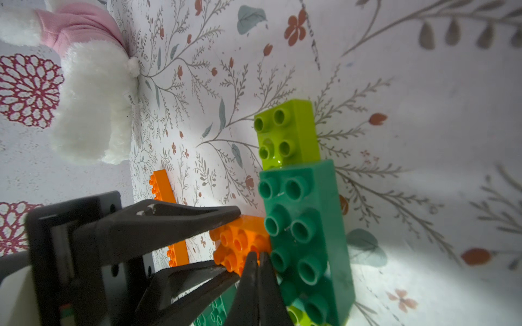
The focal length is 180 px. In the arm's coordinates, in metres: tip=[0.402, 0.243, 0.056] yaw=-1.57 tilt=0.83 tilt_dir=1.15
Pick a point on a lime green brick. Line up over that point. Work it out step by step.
Lime green brick: at (285, 125)
Spot straight below the gripper: (306, 230)
Offset right in the image ≈ 0.005 m (as if seen from straight overhead; perspective puts the point's pixel left of the landing spot)
Offset up in the image ≈ 0.067 m
Image right, in the arm's axes = (cos(yaw), sin(yaw)) = (cos(-1.57), sin(-1.57)) = (0.001, -1.000)
Image up, in the arm's axes = (-sin(yaw), cos(yaw)) = (1.000, 0.001)
Move = offset right · image right + offset up · image up = 0.005 · (0.001, -1.000) + 0.067 · (1.000, 0.001) = (0.067, -0.005) m
New position = tip + move = (0.402, 0.243) + (0.067, -0.005) = (0.469, 0.238) m
Distance to move = √(0.067² + (-0.005)²) = 0.067 m
Lined up before moving (within 0.02 m)? 0.067 ≥ 0.02, so no
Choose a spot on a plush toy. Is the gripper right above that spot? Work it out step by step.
Plush toy: at (77, 28)
Spot straight below the gripper: (306, 230)
Offset right in the image ≈ -0.383 m
Offset up in the image ≈ 0.216 m
Image right, in the arm's axes = (cos(yaw), sin(yaw)) = (cos(-1.57), sin(-1.57)) = (0.001, -1.000)
Image up, in the arm's axes = (-sin(yaw), cos(yaw)) = (1.000, 0.001)
Move = offset right · image right + offset up · image up = -0.383 · (0.001, -1.000) + 0.216 · (1.000, 0.001) = (0.216, 0.383) m
New position = tip + move = (0.402, 0.243) + (0.216, 0.383) = (0.618, 0.626) m
Distance to move = √(0.216² + 0.383²) = 0.440 m
Lined up (within 0.02 m)? 0.440 ≥ 0.02, so no
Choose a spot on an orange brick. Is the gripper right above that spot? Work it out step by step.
Orange brick: at (160, 184)
Spot straight below the gripper: (306, 230)
Offset right in the image ≈ -0.270 m
Offset up in the image ≈ -0.022 m (as if seen from straight overhead; perspective puts the point's pixel above the landing spot)
Image right, in the arm's axes = (cos(yaw), sin(yaw)) = (cos(-1.57), sin(-1.57)) = (0.001, -1.000)
Image up, in the arm's axes = (-sin(yaw), cos(yaw)) = (1.000, 0.001)
Move = offset right · image right + offset up · image up = -0.270 · (0.001, -1.000) + (-0.022) · (1.000, 0.001) = (-0.022, 0.270) m
New position = tip + move = (0.402, 0.243) + (-0.022, 0.270) = (0.380, 0.513) m
Distance to move = √((-0.022)² + 0.270²) = 0.271 m
Lined up (within 0.02 m)? 0.271 ≥ 0.02, so no
